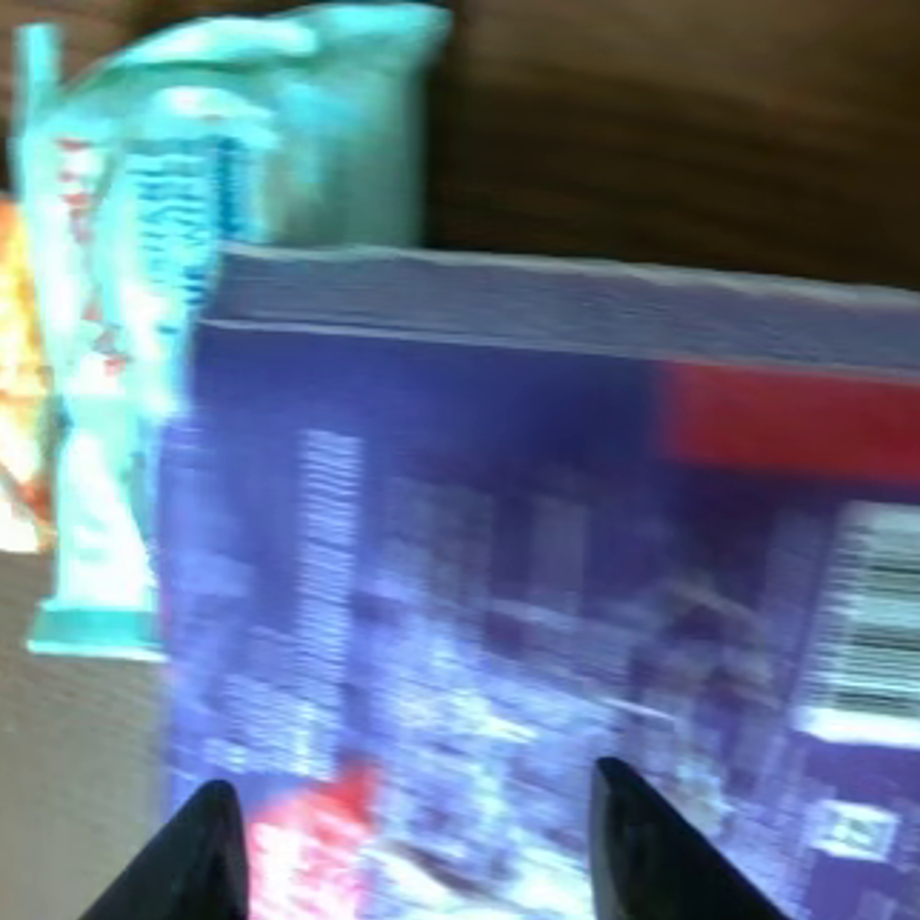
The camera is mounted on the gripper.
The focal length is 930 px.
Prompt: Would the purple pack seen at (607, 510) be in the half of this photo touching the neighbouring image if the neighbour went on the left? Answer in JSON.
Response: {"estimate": "no"}

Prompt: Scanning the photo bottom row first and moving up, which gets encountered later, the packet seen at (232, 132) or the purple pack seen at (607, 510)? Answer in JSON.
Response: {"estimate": "the packet"}

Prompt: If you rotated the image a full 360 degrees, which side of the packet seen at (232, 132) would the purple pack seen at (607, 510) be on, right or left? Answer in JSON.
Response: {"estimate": "right"}

